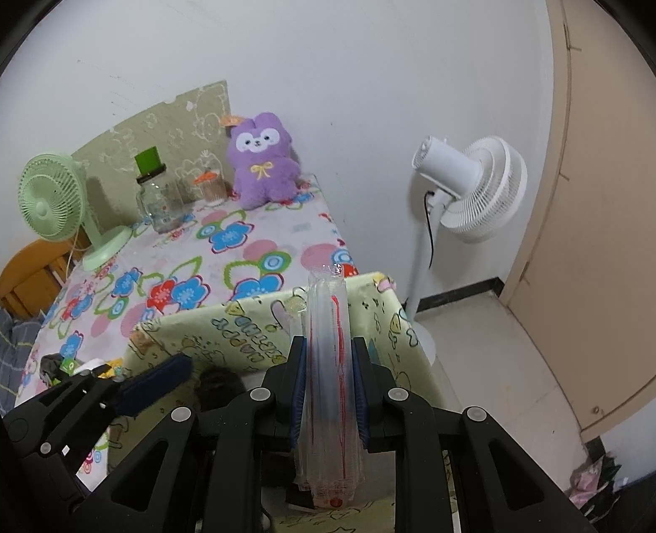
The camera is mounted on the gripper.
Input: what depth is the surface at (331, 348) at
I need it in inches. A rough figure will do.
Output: 4 in.
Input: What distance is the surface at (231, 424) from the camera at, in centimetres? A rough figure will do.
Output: 6 cm.
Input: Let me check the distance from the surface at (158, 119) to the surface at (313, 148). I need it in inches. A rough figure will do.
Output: 16 in.
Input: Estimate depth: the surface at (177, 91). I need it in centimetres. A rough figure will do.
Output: 42 cm.
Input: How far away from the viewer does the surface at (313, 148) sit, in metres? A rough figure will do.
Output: 0.59 m.
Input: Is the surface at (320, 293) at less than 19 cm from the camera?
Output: Yes.
